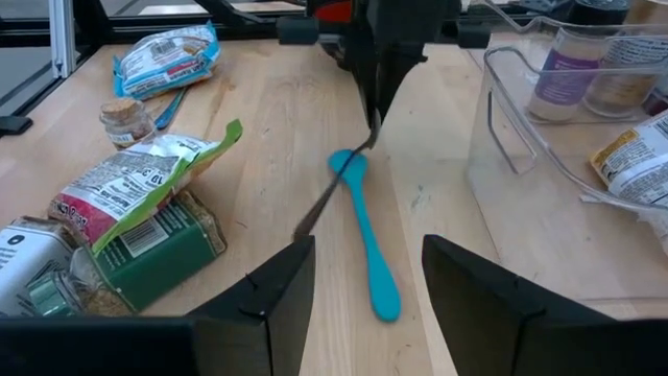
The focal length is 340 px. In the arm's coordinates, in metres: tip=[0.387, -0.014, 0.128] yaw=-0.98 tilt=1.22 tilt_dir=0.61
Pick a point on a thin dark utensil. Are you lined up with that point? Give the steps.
Thin dark utensil: pixel (315, 212)
Going straight down, the gripper lands: below the picture
Offset right in the picture ~ -0.032 m
Offset up in the picture ~ 0.132 m
Picture right, in the arm's axes = (cos(yaw), sin(yaw)) = (cos(-0.98), sin(-0.98)) = (0.557, -0.830)
Picture up, in the arm's axes = (-sin(yaw), cos(yaw)) = (0.830, 0.557)
Move = offset right * picture right + offset up * picture up = -0.032 * (0.557, -0.830) + 0.132 * (0.830, 0.557) = (0.092, 0.100) m
Target = tip + move = (0.387, -0.014) + (0.092, 0.100) = (0.479, 0.086) m
Length of the move = sqrt(0.092**2 + 0.100**2) = 0.136 m
Lined up (within 0.02 m)? 0.136 >= 0.02, so no
